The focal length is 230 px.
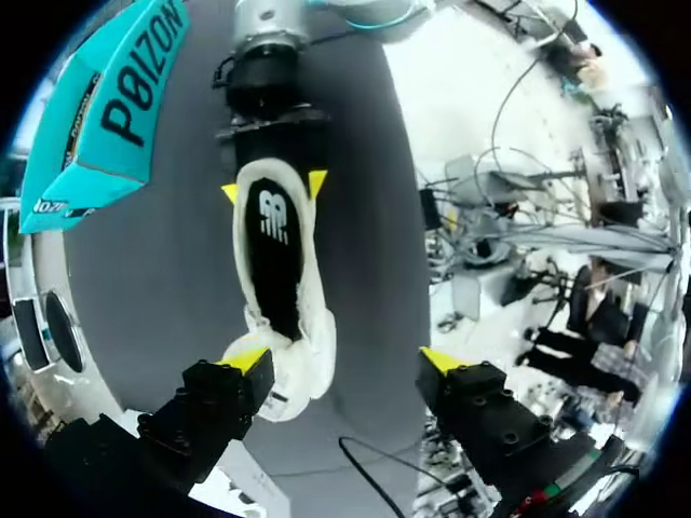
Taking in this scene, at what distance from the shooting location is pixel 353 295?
309 millimetres

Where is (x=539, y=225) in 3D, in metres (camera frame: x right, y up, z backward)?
(0.784, 0.163, -0.672)

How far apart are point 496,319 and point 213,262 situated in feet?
5.571

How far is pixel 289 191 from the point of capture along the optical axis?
0.192 metres

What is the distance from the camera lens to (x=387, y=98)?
0.930 feet

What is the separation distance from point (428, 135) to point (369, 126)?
1026 millimetres

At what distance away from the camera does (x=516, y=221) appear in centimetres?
80.3

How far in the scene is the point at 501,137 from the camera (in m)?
1.212

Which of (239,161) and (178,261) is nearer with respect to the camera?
(239,161)

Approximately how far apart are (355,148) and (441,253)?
0.872 meters

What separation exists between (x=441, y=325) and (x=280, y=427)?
45.36 inches

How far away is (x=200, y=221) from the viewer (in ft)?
0.836

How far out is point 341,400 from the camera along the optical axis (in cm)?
33.0

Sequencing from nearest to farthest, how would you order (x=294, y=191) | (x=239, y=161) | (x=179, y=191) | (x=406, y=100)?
1. (x=294, y=191)
2. (x=239, y=161)
3. (x=179, y=191)
4. (x=406, y=100)

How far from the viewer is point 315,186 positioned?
0.245 meters

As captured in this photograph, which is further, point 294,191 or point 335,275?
point 335,275

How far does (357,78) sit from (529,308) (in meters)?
2.023

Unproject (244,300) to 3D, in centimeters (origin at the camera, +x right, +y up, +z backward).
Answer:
(-13.6, -4.8, -28.1)

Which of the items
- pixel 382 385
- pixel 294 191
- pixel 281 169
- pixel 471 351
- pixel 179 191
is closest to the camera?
pixel 281 169

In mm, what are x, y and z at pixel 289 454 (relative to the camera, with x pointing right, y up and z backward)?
(-113, -380, -328)

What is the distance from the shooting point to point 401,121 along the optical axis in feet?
0.961

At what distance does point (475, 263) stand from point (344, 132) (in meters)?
0.972

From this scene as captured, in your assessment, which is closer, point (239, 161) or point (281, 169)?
point (281, 169)
